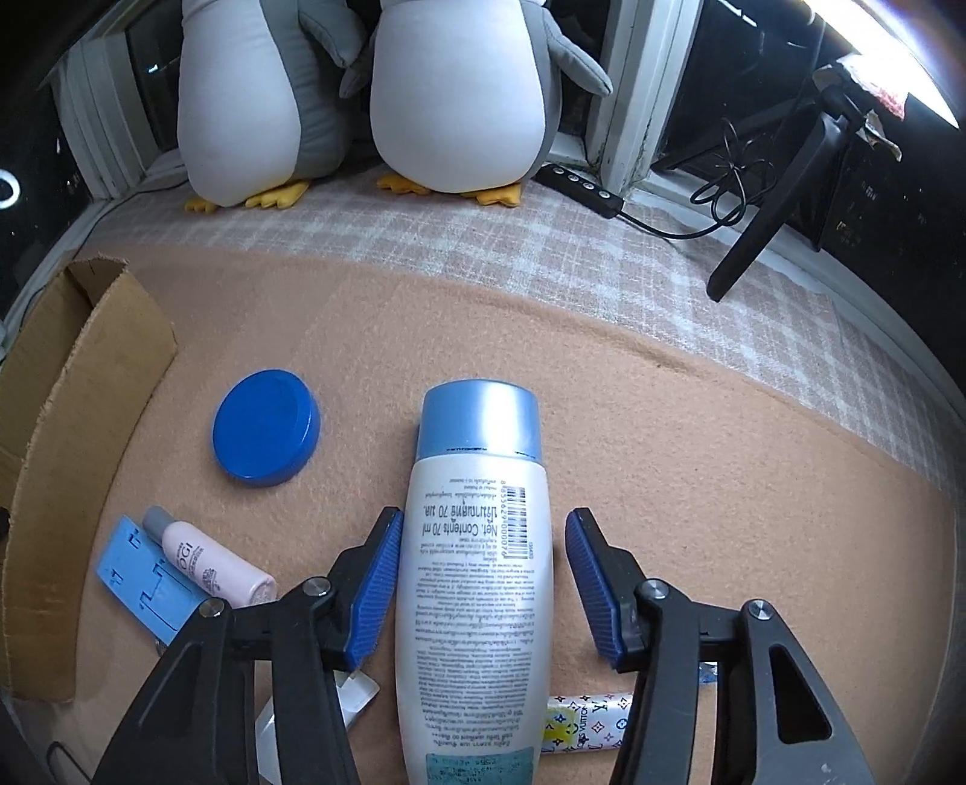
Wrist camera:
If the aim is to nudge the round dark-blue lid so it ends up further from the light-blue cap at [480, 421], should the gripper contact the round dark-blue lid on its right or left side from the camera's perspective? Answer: Right
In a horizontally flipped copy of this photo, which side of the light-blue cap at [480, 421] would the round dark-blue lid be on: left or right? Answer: Right
